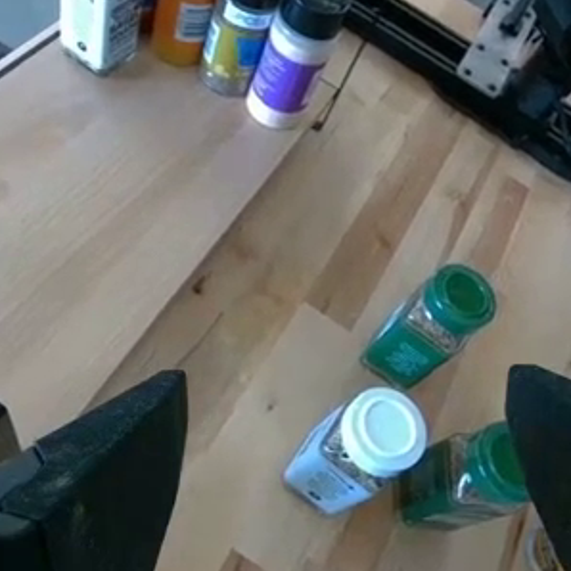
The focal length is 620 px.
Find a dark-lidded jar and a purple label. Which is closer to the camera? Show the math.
Dark-lidded jar: at (447, 309), depth ~ 38.1 cm
Purple label: at (286, 79), depth ~ 45.2 cm
Comparison: 38.1 < 45.2
Answer: dark-lidded jar
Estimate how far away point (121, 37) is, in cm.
44.7
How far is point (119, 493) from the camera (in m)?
0.075
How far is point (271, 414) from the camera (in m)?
0.426
